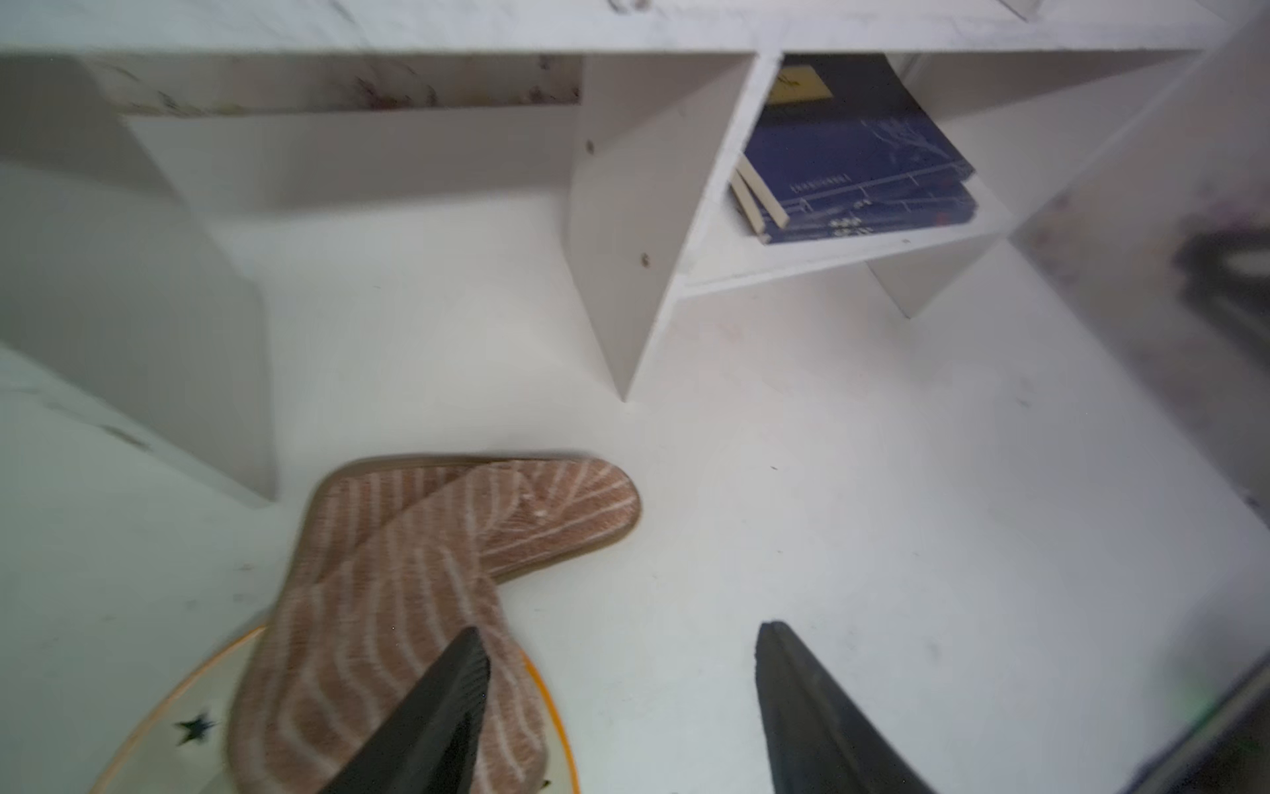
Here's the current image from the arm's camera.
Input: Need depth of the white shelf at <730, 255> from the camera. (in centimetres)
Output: That's 26.7 cm.
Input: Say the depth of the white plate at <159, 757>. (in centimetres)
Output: That's 19.9 cm.
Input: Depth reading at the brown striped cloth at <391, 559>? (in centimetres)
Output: I'd say 24.7 cm.
